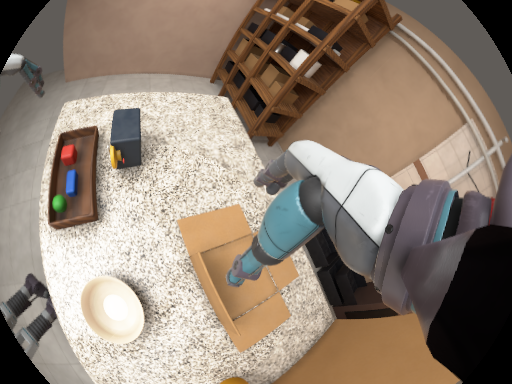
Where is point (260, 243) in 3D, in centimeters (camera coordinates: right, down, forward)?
(0.3, 3.8, 12.0)

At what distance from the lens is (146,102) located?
55.8 centimetres

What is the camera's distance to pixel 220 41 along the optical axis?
203.7 cm

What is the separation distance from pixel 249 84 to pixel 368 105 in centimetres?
155.6

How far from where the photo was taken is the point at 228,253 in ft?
1.571

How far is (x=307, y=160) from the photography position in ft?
0.364

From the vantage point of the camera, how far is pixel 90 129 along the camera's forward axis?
344mm

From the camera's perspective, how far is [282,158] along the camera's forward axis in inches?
6.65

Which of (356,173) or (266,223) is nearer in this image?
(356,173)

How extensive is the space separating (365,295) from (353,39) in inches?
124.57

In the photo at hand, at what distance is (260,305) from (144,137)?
684mm

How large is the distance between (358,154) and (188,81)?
9.554 ft

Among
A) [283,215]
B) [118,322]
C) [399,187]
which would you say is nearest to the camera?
[399,187]

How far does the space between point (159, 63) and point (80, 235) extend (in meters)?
3.014

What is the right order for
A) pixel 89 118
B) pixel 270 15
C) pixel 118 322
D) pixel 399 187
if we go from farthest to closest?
pixel 270 15, pixel 89 118, pixel 118 322, pixel 399 187

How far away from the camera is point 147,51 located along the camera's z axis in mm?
1596

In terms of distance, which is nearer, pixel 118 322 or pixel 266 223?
pixel 266 223

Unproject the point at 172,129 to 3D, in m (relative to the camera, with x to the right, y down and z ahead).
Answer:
(-0.325, -0.243, 0.574)

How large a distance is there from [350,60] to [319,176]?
2168 mm

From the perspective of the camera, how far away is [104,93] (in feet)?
4.585

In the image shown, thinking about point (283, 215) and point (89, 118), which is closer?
point (283, 215)

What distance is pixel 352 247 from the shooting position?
66 millimetres

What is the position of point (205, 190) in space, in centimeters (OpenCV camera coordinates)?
(-16.6, -0.5, 54.1)
